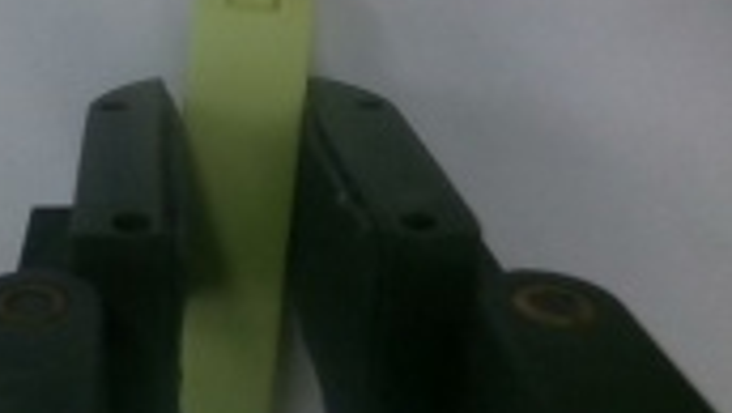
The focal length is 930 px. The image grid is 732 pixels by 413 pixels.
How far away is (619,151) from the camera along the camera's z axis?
0.374 feet

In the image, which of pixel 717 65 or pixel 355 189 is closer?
pixel 355 189

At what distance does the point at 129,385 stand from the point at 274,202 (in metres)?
0.024

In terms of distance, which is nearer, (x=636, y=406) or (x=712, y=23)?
(x=636, y=406)

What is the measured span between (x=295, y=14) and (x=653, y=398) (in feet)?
0.141

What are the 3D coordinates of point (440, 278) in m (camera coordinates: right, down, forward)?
(0.005, 0.005, 0.074)

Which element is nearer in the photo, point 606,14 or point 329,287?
point 329,287

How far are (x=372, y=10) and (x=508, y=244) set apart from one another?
0.104 feet

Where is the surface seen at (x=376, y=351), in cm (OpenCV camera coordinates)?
(0.0, 1.1, 7.5)

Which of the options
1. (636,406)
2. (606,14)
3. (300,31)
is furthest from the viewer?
(606,14)

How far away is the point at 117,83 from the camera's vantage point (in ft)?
0.358

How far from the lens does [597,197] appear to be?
115 millimetres

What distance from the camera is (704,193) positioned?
0.378ft

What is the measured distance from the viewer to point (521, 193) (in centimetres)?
11.4

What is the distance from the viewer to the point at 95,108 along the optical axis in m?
0.085

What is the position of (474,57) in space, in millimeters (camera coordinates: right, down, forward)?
(12, -17, 111)

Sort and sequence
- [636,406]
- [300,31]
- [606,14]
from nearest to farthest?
[636,406] → [300,31] → [606,14]

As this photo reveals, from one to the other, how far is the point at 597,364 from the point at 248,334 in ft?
0.119

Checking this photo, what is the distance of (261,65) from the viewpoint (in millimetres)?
85

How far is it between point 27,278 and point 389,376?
0.096 feet

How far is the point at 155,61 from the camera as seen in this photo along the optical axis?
0.356 ft

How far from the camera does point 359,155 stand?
0.267 feet
